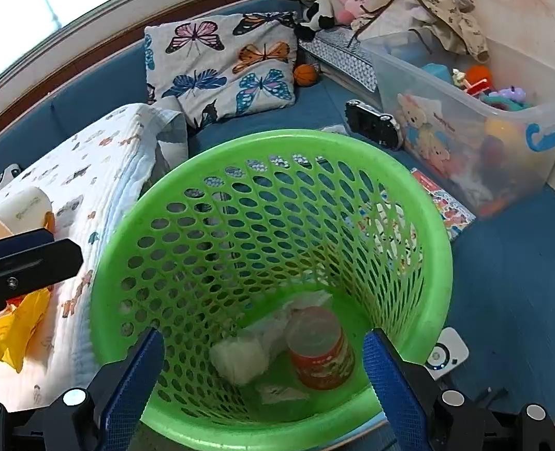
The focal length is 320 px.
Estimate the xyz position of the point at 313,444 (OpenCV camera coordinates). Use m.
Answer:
(0.019, 0.104, 0.126)

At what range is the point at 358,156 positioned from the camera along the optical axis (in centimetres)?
26.1

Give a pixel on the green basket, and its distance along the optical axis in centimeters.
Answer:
(434, 246), 18.0 centimeters

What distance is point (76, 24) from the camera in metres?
1.376

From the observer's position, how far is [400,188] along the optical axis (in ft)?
0.740

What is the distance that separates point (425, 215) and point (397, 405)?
148 millimetres

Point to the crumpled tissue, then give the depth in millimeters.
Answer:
[240,358], 327 millimeters

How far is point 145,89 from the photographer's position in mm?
1151

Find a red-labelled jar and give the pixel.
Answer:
(320, 350)

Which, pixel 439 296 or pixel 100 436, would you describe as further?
pixel 439 296

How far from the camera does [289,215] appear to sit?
361 millimetres

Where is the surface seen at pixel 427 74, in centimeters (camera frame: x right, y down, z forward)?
(25.5, -25.9, 45.4)

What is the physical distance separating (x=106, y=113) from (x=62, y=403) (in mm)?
1396

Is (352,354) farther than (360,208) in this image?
Yes

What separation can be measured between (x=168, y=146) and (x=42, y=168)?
28.3 centimetres

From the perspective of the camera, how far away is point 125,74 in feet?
3.629

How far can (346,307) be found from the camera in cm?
41.1

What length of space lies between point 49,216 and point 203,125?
84.2 cm

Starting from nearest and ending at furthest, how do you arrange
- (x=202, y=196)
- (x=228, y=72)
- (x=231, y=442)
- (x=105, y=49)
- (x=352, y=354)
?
(x=231, y=442), (x=202, y=196), (x=352, y=354), (x=228, y=72), (x=105, y=49)

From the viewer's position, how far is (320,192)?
32.4cm
